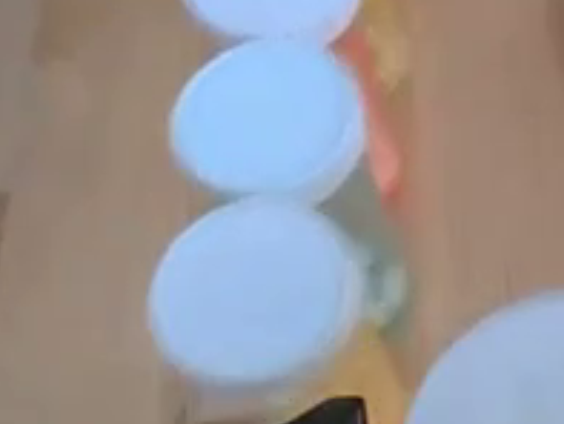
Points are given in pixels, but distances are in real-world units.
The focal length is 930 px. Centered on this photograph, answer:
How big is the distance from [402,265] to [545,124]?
0.044 m

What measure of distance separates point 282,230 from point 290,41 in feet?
0.100

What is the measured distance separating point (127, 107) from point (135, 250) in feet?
0.120

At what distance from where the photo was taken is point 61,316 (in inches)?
7.88

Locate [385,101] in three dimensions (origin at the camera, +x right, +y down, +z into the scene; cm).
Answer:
(2.3, -2.4, 20.3)

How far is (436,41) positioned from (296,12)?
0.240 ft

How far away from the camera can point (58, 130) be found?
224 millimetres

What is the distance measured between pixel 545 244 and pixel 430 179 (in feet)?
0.094

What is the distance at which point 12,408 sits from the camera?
7.58 inches

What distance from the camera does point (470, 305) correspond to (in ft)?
0.582

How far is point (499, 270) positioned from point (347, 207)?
5.6cm

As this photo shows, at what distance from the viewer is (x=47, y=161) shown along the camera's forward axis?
22.0cm

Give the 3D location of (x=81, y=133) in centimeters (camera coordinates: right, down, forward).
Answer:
(-4.1, -1.7, 22.2)

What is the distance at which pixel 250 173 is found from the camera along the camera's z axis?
131 millimetres

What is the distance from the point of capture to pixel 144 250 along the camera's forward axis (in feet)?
0.666

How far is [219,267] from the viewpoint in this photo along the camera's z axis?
125 millimetres

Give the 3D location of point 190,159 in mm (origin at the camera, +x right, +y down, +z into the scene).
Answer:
(-11, -7, 134)

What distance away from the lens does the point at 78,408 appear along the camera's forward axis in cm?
18.9
